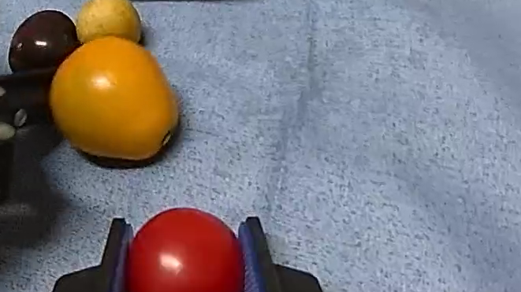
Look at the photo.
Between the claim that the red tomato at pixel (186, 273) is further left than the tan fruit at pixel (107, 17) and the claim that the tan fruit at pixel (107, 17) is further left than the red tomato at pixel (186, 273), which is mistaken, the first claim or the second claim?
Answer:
the first claim
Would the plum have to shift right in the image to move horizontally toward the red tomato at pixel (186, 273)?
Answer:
yes
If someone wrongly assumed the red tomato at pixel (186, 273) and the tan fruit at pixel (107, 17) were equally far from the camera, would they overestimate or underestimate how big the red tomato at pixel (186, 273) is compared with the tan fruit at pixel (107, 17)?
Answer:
overestimate
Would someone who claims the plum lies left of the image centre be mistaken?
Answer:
no
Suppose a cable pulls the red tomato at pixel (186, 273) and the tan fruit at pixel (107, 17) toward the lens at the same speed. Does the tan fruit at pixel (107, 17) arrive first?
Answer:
no
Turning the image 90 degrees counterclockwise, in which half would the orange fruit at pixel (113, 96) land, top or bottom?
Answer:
bottom
